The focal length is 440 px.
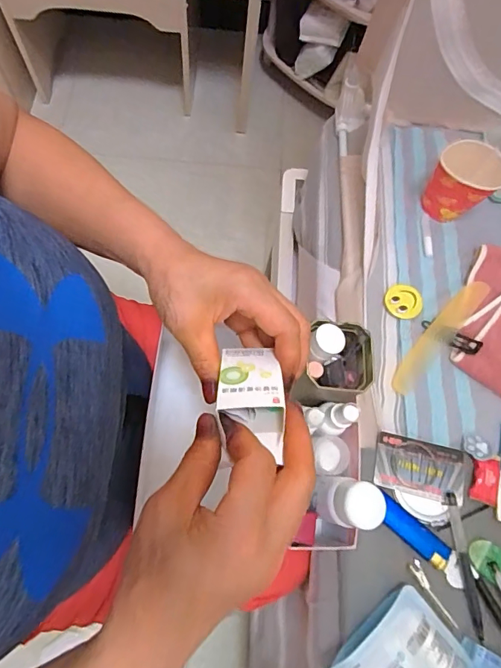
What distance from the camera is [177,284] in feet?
0.989

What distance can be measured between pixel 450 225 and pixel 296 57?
83.8cm

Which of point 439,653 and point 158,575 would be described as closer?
point 158,575

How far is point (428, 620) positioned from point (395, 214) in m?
0.421

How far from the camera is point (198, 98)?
3.964 feet

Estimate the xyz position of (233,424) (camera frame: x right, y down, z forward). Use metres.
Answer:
(-0.011, 0.052, 0.268)

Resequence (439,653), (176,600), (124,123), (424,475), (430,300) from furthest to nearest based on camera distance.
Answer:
(124,123), (430,300), (424,475), (439,653), (176,600)

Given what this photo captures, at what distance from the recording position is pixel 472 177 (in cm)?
49.1

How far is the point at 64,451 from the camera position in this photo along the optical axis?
0.836 ft

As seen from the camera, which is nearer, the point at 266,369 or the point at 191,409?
the point at 266,369

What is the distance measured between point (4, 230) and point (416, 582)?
454mm

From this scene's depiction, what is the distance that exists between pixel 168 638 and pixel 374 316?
392mm

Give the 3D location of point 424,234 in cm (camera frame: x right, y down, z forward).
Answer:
(21.4, -12.5, 55.2)

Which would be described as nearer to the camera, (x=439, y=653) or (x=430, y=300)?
(x=439, y=653)

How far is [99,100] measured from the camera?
1.204 metres

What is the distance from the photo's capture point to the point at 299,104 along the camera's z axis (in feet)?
4.117

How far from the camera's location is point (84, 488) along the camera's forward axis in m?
0.266

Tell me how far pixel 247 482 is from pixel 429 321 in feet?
1.203

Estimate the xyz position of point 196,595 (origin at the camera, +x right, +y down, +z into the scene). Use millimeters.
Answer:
(-26, 124, 222)

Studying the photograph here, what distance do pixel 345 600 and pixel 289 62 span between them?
1.230 meters

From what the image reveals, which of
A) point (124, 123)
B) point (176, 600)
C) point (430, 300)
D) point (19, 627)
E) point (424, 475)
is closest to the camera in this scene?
point (176, 600)

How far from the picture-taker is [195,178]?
1210mm

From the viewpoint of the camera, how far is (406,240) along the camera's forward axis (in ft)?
1.798
